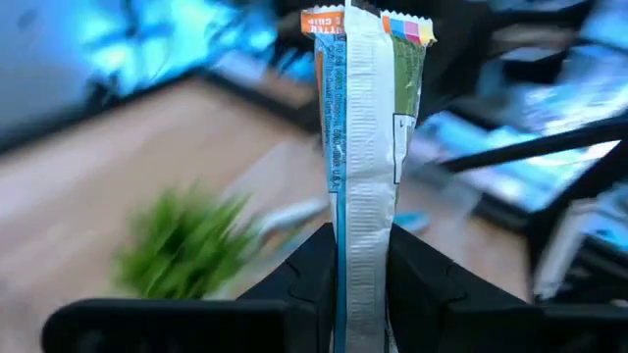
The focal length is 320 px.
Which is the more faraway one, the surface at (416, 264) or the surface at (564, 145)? Checking the surface at (416, 264) against the surface at (564, 145), the farther from the camera turns out to be the surface at (564, 145).
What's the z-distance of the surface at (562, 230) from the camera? The surface at (562, 230) is at a depth of 47.1 centimetres.
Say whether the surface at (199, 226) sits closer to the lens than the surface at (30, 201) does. yep
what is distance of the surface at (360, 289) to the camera The distance from the camera to the surface at (360, 289) is 8.5 centimetres.
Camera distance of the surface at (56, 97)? The surface at (56, 97) lies at roughly 51.9 centimetres from the camera.
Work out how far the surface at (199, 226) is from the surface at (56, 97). The vector from the surface at (199, 226) to the surface at (56, 97) has a length of 46.8 centimetres.
